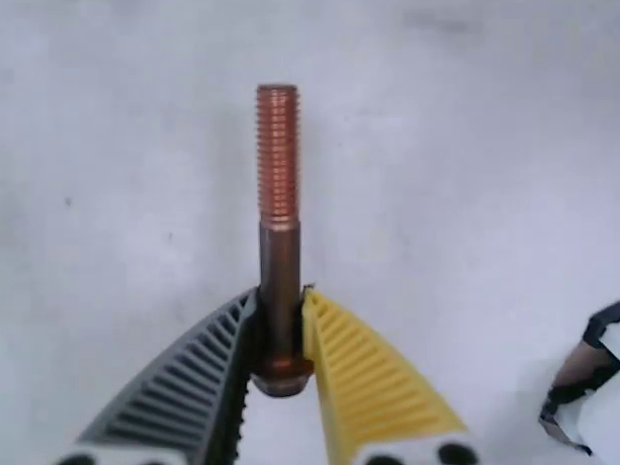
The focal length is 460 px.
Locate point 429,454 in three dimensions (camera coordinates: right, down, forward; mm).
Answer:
(20, 37, 77)

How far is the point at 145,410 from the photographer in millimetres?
87

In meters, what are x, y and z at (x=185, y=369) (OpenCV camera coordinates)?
(-0.026, 0.029, 0.096)

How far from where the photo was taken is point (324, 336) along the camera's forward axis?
110 mm

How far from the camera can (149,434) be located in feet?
0.270

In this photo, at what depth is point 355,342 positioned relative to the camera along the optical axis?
0.108 meters

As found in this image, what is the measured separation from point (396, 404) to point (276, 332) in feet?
0.134

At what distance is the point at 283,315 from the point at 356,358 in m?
0.026

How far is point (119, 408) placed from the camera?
0.285ft

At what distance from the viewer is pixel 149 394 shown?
91mm

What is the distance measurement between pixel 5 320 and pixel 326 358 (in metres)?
0.131

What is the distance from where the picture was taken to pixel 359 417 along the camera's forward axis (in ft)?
0.295

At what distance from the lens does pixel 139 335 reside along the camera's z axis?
0.181 m

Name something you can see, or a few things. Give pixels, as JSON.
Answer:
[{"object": "bolt", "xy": [279, 218]}, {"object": "counter", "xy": [486, 138]}]
